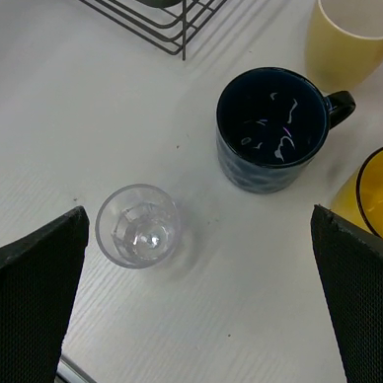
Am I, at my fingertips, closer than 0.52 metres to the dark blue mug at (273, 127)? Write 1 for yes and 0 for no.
1

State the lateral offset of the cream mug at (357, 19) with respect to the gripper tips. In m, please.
right: 0.150 metres

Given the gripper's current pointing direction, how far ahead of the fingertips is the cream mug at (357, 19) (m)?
0.254 metres

